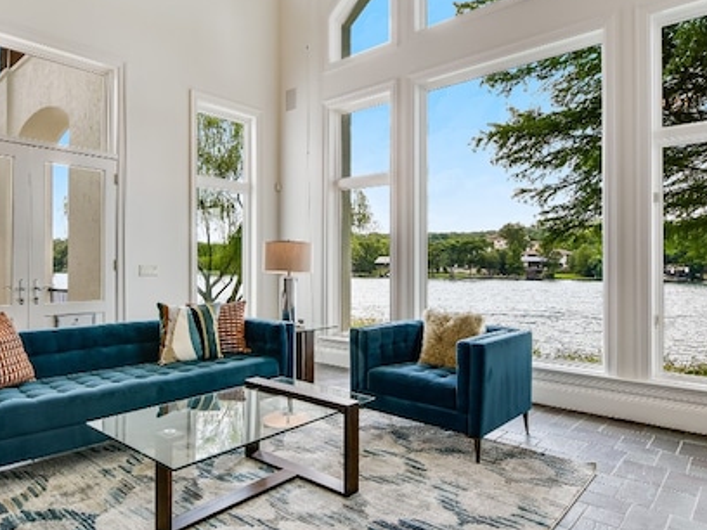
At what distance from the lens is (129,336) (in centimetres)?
374

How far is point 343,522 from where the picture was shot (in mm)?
2310

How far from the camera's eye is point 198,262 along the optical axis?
5561 mm

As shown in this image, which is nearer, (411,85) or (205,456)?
(205,456)

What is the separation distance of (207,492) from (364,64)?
4564 mm

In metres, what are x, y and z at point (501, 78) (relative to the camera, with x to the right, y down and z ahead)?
(1.34, -1.72, 4.84)

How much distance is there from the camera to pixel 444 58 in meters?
4.97

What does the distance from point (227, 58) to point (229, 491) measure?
480cm

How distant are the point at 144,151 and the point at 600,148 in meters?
4.11

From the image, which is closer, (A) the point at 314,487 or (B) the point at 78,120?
(A) the point at 314,487

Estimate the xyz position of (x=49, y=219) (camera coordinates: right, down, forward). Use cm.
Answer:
(-268, -40, 431)

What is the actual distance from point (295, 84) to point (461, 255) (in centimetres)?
297

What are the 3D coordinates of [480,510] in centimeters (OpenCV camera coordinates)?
(59, 116, 250)

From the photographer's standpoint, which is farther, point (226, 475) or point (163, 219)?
point (163, 219)

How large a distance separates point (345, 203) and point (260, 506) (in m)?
4.01

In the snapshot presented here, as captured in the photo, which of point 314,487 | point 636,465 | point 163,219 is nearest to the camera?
point 314,487

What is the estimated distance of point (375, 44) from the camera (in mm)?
5672

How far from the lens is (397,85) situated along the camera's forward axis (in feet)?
17.3

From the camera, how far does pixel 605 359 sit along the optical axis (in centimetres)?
415

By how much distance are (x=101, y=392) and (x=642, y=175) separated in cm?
401

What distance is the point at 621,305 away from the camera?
4076mm

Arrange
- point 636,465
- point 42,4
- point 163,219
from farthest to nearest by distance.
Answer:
1. point 163,219
2. point 42,4
3. point 636,465

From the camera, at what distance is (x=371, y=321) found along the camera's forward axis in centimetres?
572
